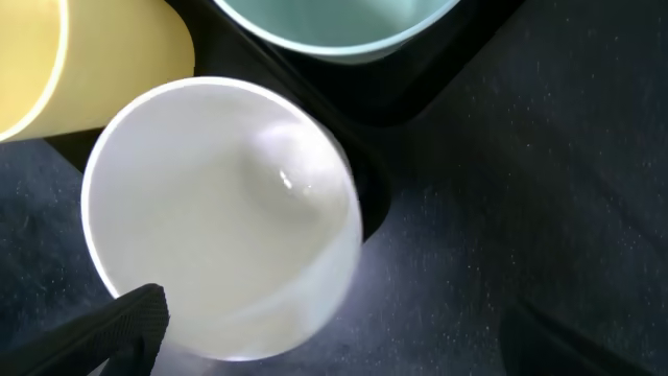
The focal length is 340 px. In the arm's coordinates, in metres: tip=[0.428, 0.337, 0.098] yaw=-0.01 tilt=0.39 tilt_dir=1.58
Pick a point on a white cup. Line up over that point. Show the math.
White cup: at (224, 210)
Going straight down, the gripper lands at: (348, 217)
Gap right in the picture ≈ -0.051 m
Gap up in the picture ≈ 0.011 m
Picture right, in the arm's axes = (cos(yaw), sin(yaw)) = (cos(-0.01), sin(-0.01)) = (1.000, -0.010)
Picture up, in the arm's axes = (-sin(yaw), cos(yaw)) = (0.010, 1.000)
Move = gap right * picture right + gap up * picture up = -0.051 * (1.000, -0.010) + 0.011 * (0.010, 1.000) = (-0.051, 0.012) m
Goal = tip + move = (0.428, 0.337) + (-0.051, 0.012) = (0.377, 0.349) m
Length of the move = sqrt((-0.051)^2 + 0.012^2) = 0.052 m
Already lined up (within 0.02 m)? 0.052 >= 0.02, so no
